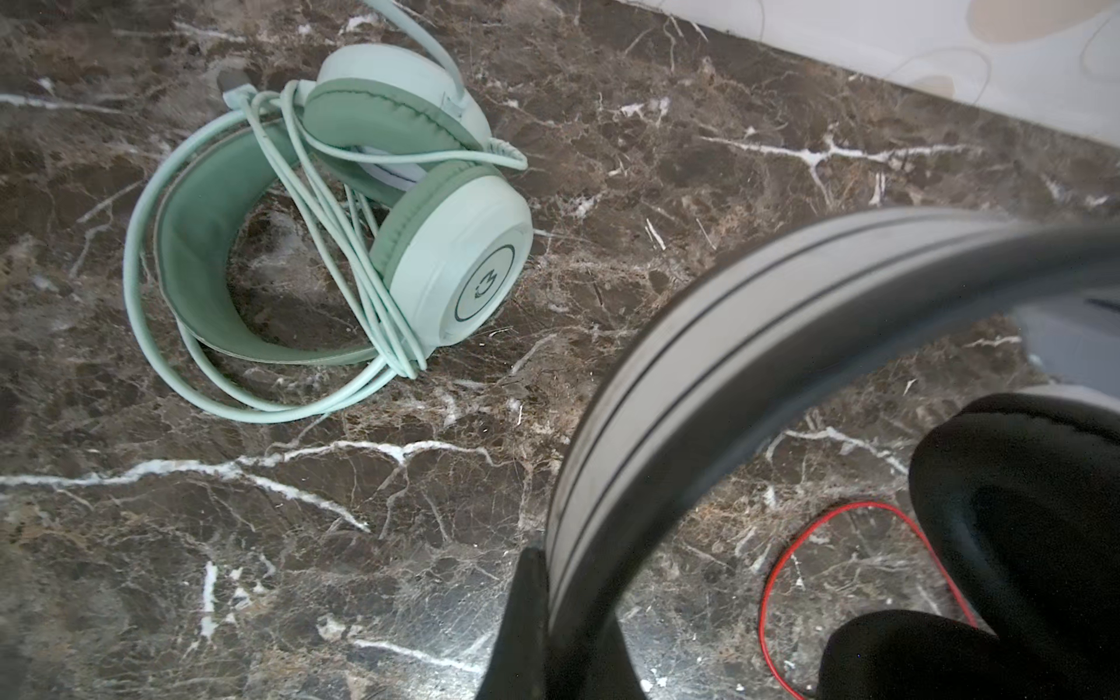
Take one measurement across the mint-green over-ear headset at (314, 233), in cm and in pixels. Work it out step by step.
Actual size: about 22.4 cm
Endpoints: (147, 358), (481, 111)
Size in pixels = sqrt((481 - 147)^2 + (358 - 111)^2) = 415 px
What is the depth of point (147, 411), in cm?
24.1
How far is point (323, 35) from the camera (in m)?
0.29
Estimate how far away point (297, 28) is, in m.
0.29
